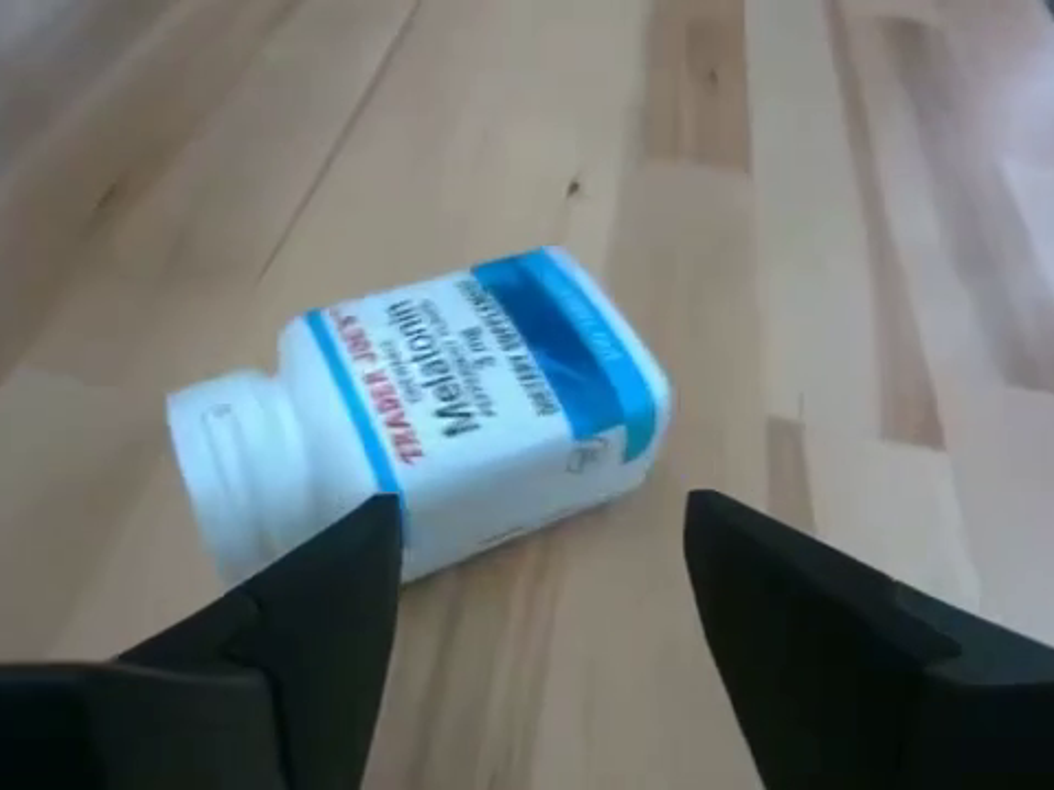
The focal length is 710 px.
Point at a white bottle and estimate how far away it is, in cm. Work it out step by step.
Pixel: (466, 393)
Edges: (191, 501), (645, 350)
Apparent span = sqrt((645 - 191)**2 + (501 - 350)**2) = 478 px
Actual span ~ 8.2 cm
Distance = focal length * actual span / apparent span = 710 * 8.2 / 478 = 12.2 cm
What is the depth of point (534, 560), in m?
0.15
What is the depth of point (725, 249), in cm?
21.1
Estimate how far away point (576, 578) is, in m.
0.15
